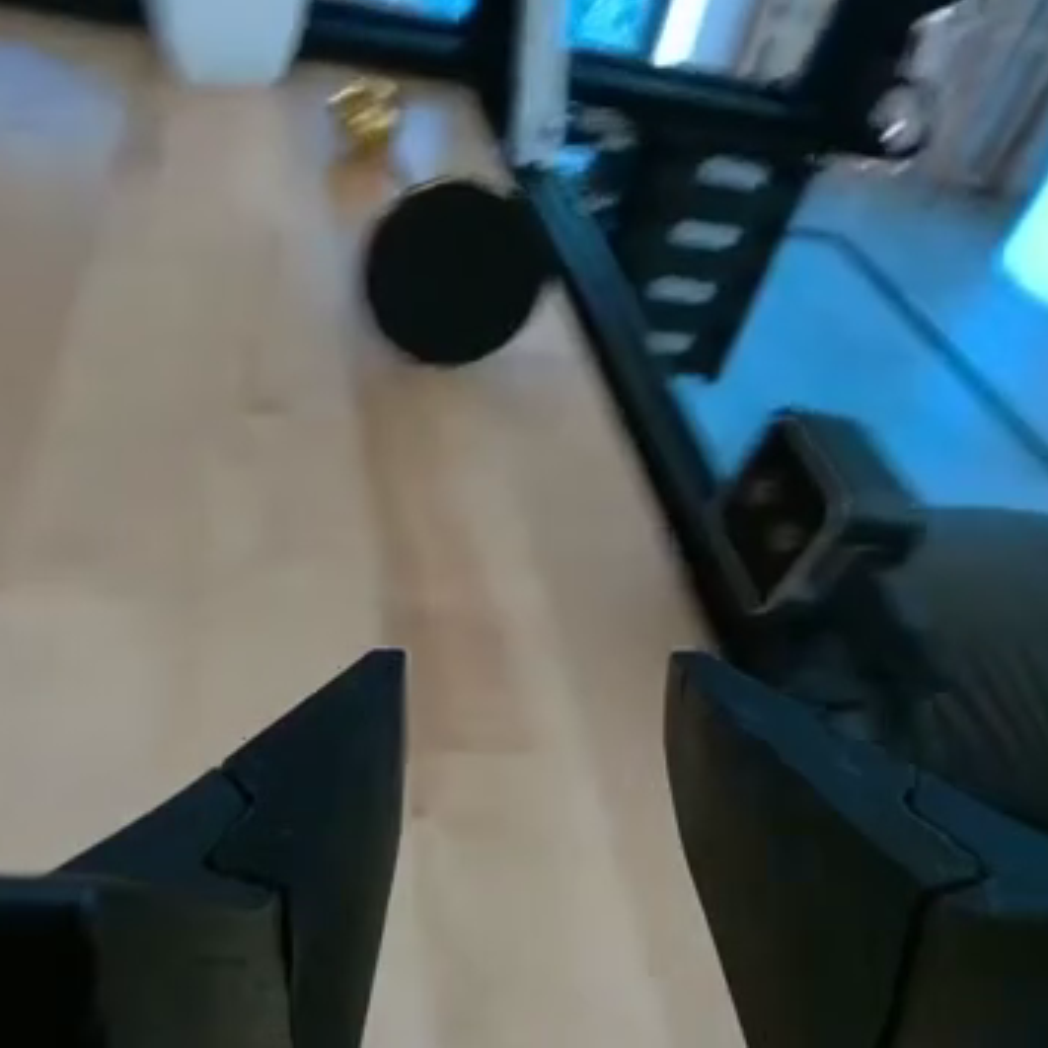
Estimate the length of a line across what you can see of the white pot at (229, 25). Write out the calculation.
Real span ~ 7.5 cm
Edge pixels: (152, 34), (300, 34)
Span in the image = 300 - 152 = 148 px
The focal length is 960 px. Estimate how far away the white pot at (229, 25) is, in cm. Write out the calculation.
Depth = focal length * real span / span in the image = 960 * 7.5 / 148 = 48.6 cm
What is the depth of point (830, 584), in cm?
25.0
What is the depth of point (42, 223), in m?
0.363
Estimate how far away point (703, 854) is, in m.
0.093
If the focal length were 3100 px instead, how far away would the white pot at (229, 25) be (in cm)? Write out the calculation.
Depth = focal length * real span / span in the image = 3100 * 7.5 / 148 = 157.1 cm
